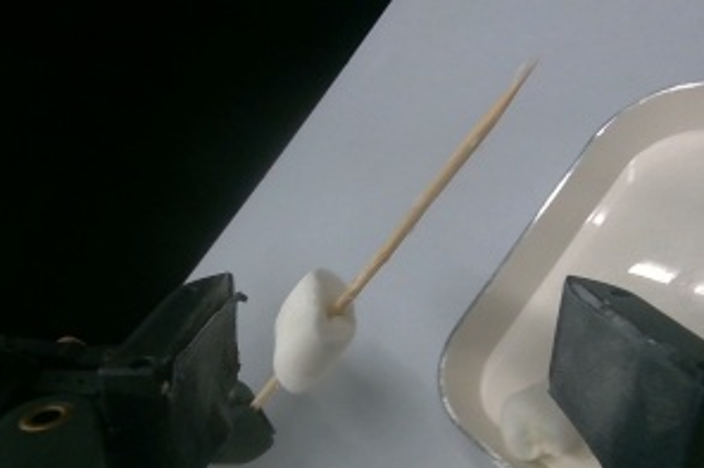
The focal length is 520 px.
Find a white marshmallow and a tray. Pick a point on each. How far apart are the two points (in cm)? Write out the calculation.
White marshmallow: at (536, 426), depth ≈ 17.1 cm
Tray: at (693, 214), depth ≈ 17.8 cm
Gap across the image ≈ 9.2 cm
Depth gap = 17.8 - 17.1 = 0.7 cm
Distance = √(gap across the image² + depth gap²) = √(9.2² + 0.7²) = 9.2 cm
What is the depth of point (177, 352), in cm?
7.1
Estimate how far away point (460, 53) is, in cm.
33.9
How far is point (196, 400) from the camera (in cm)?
7.8
